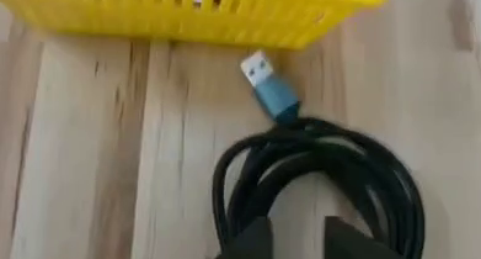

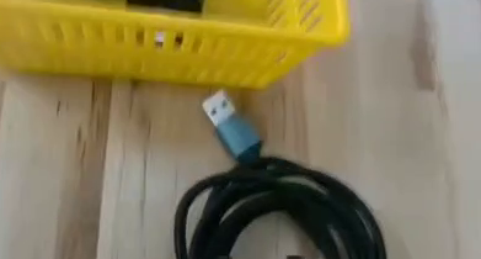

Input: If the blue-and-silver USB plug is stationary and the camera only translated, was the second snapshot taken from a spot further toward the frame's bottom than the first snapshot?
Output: no
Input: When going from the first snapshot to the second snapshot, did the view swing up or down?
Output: up
